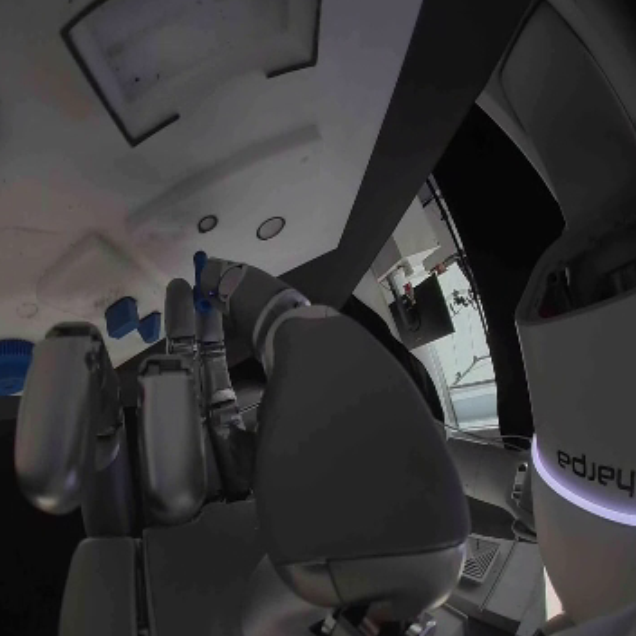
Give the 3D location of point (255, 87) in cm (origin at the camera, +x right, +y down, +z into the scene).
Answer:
(-2.2, -7.8, 8.4)

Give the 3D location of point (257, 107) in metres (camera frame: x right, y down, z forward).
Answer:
(-0.023, -0.076, 0.093)

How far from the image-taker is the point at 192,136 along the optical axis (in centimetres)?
8.6

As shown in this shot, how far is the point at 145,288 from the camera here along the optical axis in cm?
14.5

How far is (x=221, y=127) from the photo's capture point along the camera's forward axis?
0.09 meters

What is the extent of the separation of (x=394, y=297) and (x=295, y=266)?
1.71 m

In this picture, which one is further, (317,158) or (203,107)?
(317,158)

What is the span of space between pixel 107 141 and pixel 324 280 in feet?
1.12

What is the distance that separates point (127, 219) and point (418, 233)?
5.990ft

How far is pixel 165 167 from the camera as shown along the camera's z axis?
90 mm

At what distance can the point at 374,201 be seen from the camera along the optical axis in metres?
0.24

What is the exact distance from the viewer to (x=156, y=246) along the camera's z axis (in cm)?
12.2

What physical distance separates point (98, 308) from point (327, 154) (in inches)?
6.92

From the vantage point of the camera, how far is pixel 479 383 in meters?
3.29

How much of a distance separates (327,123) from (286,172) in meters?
0.03

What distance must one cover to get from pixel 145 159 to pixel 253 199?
66 millimetres

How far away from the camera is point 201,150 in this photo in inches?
3.75

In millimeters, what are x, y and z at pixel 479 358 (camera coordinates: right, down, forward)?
(2412, 402, 3225)

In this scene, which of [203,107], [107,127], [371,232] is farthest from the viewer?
[371,232]

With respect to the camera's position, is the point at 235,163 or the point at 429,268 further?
the point at 429,268

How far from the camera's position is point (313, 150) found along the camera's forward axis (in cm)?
13.0

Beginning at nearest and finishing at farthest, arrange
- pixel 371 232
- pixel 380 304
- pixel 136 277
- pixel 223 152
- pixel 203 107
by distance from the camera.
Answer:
pixel 203 107, pixel 223 152, pixel 136 277, pixel 371 232, pixel 380 304

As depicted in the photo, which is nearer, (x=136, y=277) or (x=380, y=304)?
(x=136, y=277)
